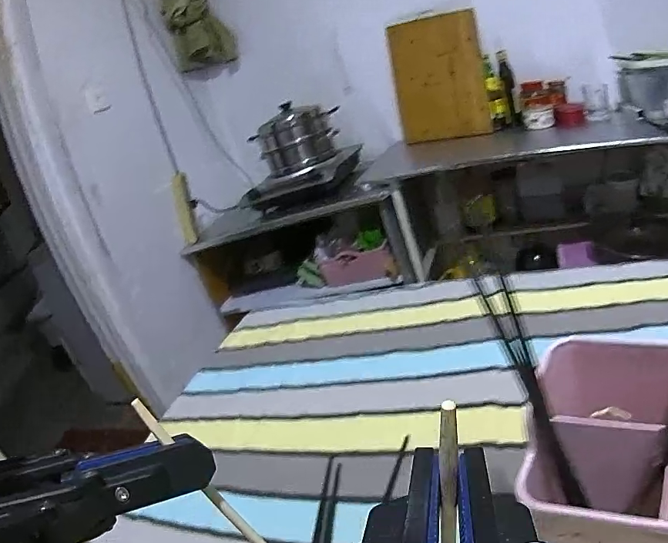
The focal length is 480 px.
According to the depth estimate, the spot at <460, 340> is 0.5 m from the camera.
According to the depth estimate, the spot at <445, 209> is 1.5 m from the camera.
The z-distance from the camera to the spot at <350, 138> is 1.7 m.
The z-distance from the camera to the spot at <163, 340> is 1.5 m.
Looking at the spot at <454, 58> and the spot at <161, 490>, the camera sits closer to the spot at <161, 490>.
